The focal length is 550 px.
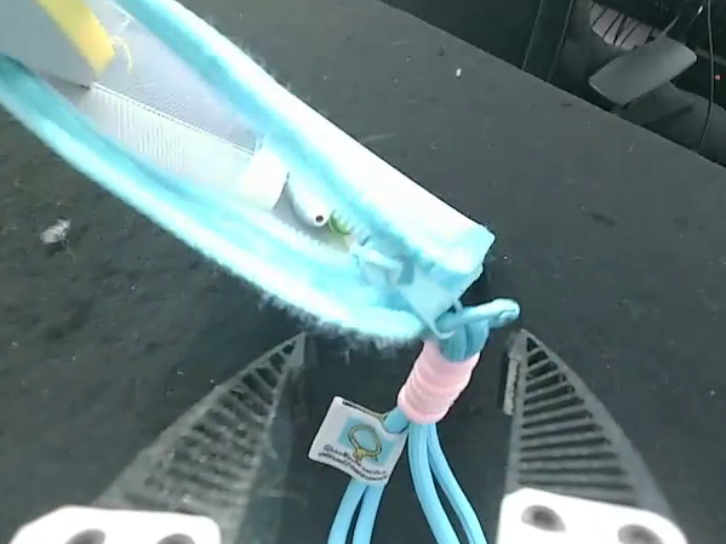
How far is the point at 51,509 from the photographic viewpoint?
0.574 feet

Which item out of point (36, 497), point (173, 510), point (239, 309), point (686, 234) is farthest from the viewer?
point (686, 234)

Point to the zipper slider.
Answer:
(392, 270)

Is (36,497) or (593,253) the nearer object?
(36,497)

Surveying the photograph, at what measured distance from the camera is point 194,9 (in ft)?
1.276

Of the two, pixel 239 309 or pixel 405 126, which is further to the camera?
pixel 405 126

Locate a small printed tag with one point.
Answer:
(359,439)

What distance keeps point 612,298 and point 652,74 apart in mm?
444

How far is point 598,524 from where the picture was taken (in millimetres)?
76

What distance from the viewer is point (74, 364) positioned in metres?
0.207

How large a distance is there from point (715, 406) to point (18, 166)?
0.342 m

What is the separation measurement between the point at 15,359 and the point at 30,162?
113mm

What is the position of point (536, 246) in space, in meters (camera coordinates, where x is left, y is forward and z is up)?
(-0.092, 0.290, 0.013)

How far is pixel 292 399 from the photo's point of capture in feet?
0.375

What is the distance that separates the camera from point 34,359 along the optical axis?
0.206 m

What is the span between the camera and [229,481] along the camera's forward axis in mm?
88

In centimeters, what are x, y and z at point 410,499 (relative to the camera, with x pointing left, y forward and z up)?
(-1.7, 19.6, -8.1)

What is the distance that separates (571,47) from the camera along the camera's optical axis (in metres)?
0.617

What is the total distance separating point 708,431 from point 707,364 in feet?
0.119

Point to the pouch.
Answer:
(223,160)
